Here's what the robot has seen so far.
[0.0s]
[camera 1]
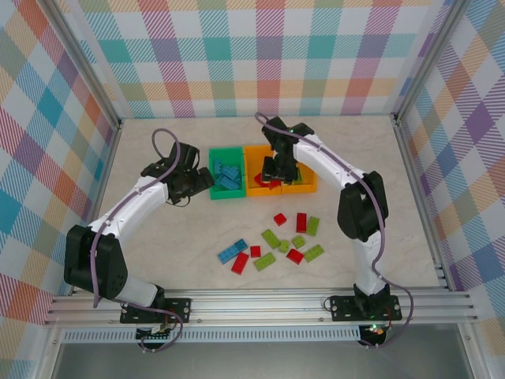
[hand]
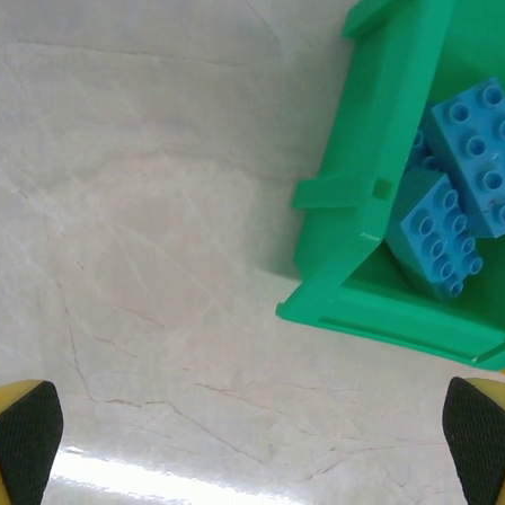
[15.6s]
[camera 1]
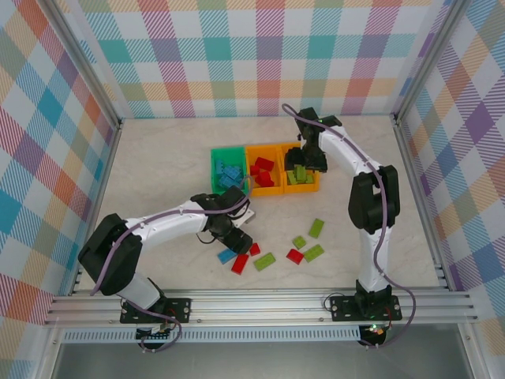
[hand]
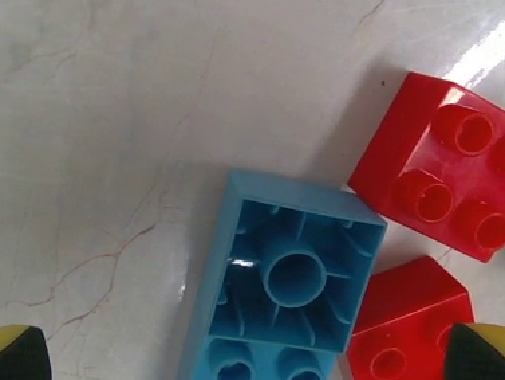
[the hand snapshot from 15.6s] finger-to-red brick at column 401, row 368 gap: 0.05 metres
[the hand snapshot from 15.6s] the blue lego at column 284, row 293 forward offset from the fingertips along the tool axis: 0.02 metres
